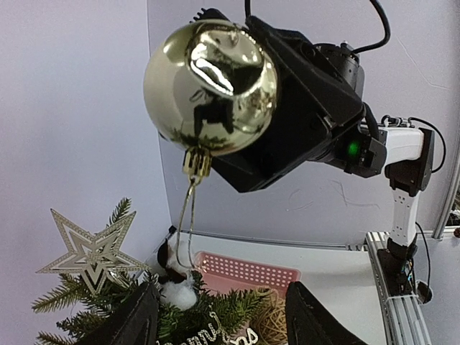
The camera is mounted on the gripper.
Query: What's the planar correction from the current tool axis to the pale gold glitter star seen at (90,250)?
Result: 96 mm left, then 31 mm down.
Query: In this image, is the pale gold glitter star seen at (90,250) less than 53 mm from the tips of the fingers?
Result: No.
